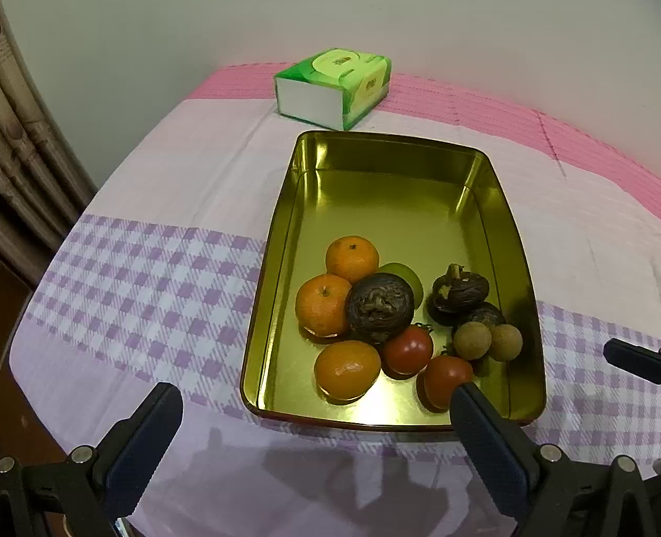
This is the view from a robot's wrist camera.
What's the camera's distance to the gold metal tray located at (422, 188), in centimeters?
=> About 29.6 centimeters from the camera.
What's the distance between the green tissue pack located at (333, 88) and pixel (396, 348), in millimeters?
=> About 275 millimeters, straight-line.
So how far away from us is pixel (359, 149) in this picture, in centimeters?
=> It's roughly 28.3 centimeters from the lens.
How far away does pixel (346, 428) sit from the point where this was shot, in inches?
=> It's about 5.6 inches away.
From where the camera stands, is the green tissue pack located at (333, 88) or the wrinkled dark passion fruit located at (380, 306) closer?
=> Should be the wrinkled dark passion fruit.
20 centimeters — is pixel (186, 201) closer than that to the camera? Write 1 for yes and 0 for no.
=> 0
